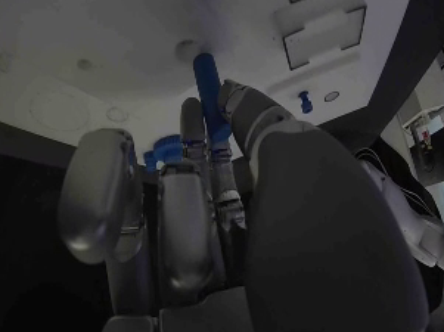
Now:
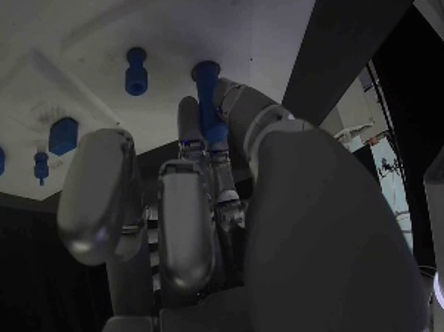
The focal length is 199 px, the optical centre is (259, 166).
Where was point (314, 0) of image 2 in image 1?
[388, 53]
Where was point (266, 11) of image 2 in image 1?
[363, 64]
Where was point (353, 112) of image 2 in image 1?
[430, 92]
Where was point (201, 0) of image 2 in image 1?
[336, 68]
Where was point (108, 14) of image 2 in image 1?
[294, 76]
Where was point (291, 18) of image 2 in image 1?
[376, 64]
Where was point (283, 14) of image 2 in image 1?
[372, 63]
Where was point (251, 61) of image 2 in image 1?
[354, 86]
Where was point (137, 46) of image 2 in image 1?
[304, 88]
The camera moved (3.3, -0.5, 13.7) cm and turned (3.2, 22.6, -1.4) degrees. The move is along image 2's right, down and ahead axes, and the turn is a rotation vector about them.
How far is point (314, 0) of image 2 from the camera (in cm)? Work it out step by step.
Same point in image 1: (388, 53)
Lens distortion: too large to triangulate
Estimated depth ≈ 11.6 cm
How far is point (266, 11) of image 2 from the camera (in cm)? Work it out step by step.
Same point in image 1: (363, 64)
Lens distortion: too large to triangulate
Estimated depth ≈ 11.3 cm
